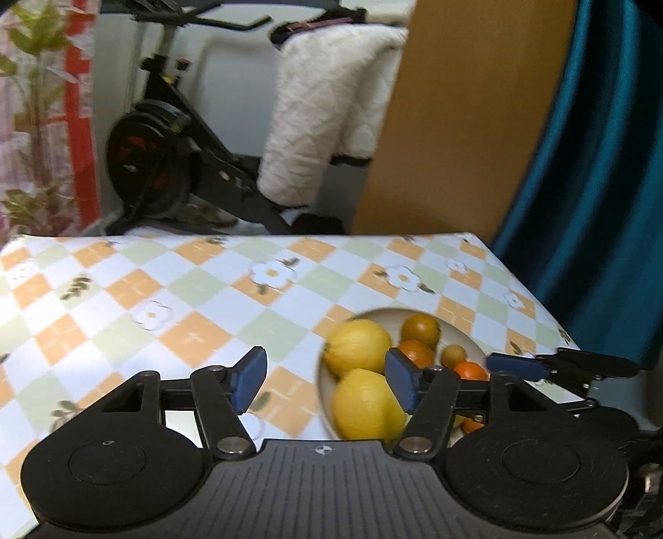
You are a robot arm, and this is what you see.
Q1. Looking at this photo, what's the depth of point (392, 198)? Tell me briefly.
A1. Depth: 61.5 cm.

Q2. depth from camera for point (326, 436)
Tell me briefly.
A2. Roughly 23.4 cm from the viewpoint.

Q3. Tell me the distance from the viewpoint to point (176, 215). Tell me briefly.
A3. 119.0 cm from the camera.

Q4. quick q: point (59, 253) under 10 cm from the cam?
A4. No

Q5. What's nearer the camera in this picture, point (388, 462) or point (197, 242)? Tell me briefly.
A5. It's point (388, 462).

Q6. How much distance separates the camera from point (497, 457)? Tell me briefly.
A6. The depth is 4.8 cm.

